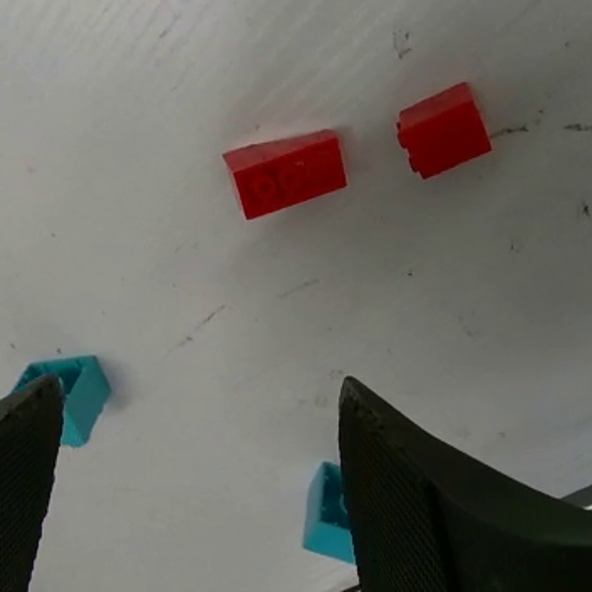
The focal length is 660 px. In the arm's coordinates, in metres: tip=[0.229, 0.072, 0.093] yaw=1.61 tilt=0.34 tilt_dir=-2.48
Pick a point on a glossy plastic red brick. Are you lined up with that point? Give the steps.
Glossy plastic red brick: at (280, 175)
Going straight down, the gripper lands at: (262, 225)
Error right in the image ≈ 0.007 m
Error up in the image ≈ 0.024 m
Image right, in the arm's axes = (cos(yaw), sin(yaw)) = (cos(1.61), sin(1.61)) = (-0.039, 0.999)
Image up, in the arm's axes = (-sin(yaw), cos(yaw)) = (-0.999, -0.039)
Move = error right * image right + error up * image up = 0.007 * (-0.039, 0.999) + 0.024 * (-0.999, -0.039) = (-0.024, 0.006) m
Target = tip + move = (0.229, 0.072) + (-0.024, 0.006) = (0.205, 0.078) m
Length of the move = sqrt((-0.024)^2 + 0.006^2) = 0.025 m
Lined up (within 0.02 m)? 0.025 >= 0.02, so no
